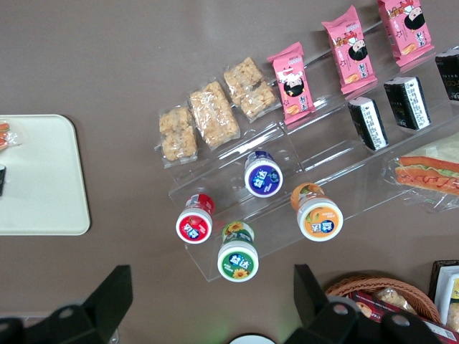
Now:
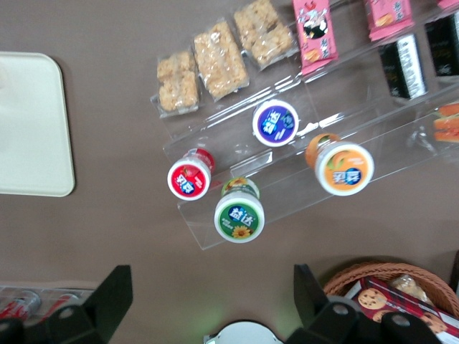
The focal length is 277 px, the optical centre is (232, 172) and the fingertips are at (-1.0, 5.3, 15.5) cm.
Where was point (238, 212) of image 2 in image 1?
[237, 258]
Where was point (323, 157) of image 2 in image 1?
[302, 212]
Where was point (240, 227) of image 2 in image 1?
[239, 270]
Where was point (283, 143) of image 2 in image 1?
[271, 194]
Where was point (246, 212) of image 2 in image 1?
[243, 258]
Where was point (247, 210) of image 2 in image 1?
[244, 256]
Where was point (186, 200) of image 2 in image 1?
[193, 243]
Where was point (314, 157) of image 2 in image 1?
[297, 207]
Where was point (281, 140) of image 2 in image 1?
[269, 192]
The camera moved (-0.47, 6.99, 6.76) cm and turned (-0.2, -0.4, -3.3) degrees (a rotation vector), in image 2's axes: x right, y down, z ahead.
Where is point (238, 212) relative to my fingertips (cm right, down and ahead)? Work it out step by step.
Match in image 1: (237, 258)
Lens distortion: small
Without the rotation = (237, 258) rotated by (0.2, 0.4, 3.3) degrees = (234, 257)
Shift in y = 257 − 212 = 45 px
Pixels from centre = 257 − 172 = 85 px
Depth = (focal length × move down − pixels from centre × move ahead) / shift = (277 × 6.99 − 85 × 6.76) / 45 = (1936.23 − 574.6) / 45 = 1361.63 / 45 = 30.3 cm
Right of the camera = (x − centre x) × depth / focal length = (238 − 232) × 30.3 / 277 = 0.7 cm
Down from the camera = (y − centre y) × depth / focal length = (212 − 172) × 30.3 / 277 = 4.4 cm
From the fingertips = (right, down, depth) − fingertips = (0.7, 4.4, 30.3) − (-1.0, 5.3, 15.5) = (1.7, -0.9, 14.8) cm
Between the fingers? no
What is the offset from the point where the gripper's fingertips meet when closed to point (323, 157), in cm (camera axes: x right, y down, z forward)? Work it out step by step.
Match in image 1: (302, 212)
Lens distortion: small
Without the rotation = (302, 212) rotated by (0.2, 0.4, 3.3) degrees = (302, 215)
Shift in y = 215 − 157 = 58 px
Pixels from centre = 215 − 172 = 43 px
Depth = (focal length × move down − pixels from centre × move ahead) / shift = (277 × 6.99 − 43 × 6.76) / 58 = (1936.23 − 290.68) / 58 = 1645.55 / 58 = 28.4 cm
Right of the camera = (x − centre x) × depth / focal length = (323 − 232) × 28.4 / 277 = 9.3 cm
Down from the camera = (y − centre y) × depth / focal length = (157 − 172) × 28.4 / 277 = -1.5 cm
From the fingertips = (right, down, depth) − fingertips = (9.3, -1.5, 28.4) − (-1.0, 5.3, 15.5) = (10.3, -6.8, 12.9) cm
Between the fingers? no
